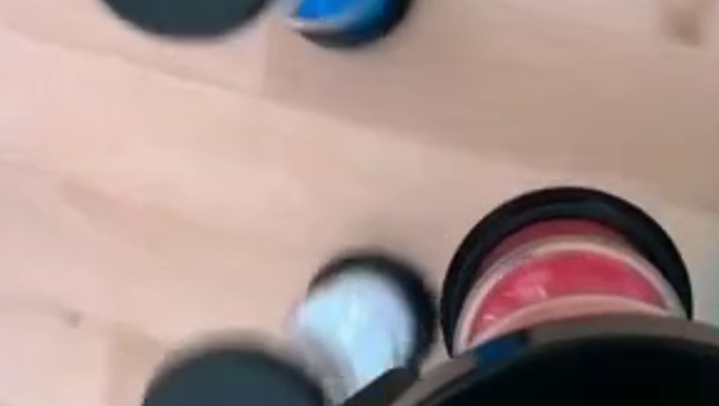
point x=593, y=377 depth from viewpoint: 0.053 meters.
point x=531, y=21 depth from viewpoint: 0.240 meters.
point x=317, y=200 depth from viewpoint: 0.272 meters.
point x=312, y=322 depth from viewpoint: 0.247 meters.
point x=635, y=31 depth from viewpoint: 0.230 meters.
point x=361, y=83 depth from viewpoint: 0.260 meters.
